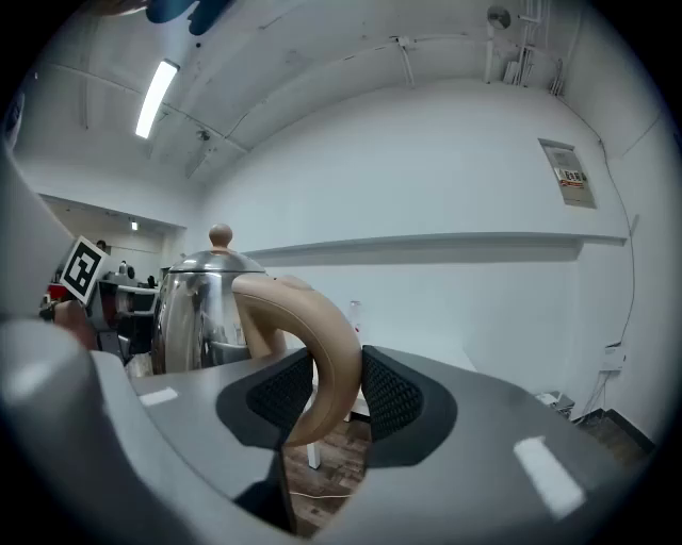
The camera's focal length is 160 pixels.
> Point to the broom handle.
Not in this picture.
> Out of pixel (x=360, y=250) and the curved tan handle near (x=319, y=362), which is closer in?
curved tan handle near (x=319, y=362)
